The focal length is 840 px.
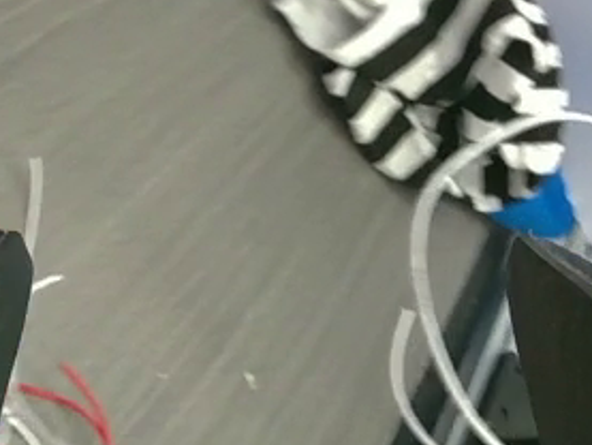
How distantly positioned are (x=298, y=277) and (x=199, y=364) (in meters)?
0.088

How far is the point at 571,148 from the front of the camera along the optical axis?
0.717 metres

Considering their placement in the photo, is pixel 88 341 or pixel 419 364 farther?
pixel 419 364

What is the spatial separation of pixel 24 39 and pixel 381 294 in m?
0.258

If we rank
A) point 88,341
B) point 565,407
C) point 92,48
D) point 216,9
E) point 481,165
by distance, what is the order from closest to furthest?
point 565,407 < point 88,341 < point 92,48 < point 216,9 < point 481,165

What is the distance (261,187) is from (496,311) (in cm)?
24.1

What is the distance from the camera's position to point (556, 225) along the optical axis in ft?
2.063

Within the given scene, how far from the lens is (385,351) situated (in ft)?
1.639

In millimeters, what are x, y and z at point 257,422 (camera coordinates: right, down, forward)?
(-18, 94, 409)

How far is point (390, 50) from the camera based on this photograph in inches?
19.36

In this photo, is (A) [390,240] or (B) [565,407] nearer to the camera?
(B) [565,407]

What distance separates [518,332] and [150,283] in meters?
0.262

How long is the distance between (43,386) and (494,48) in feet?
0.996

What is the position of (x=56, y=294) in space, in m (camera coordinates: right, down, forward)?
(-0.097, 0.029, 0.343)

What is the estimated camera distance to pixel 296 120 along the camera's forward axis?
1.610 feet

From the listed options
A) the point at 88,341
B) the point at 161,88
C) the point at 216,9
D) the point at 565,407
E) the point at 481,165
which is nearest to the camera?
the point at 565,407

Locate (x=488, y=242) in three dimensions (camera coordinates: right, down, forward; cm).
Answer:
(14.2, 1.4, 62.8)

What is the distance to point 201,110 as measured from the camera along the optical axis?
433mm

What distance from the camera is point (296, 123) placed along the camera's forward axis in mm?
490

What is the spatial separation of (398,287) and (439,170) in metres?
0.080

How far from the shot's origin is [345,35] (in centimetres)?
49.4

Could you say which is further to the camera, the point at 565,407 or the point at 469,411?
the point at 469,411

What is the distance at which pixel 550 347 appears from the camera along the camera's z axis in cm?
12.4
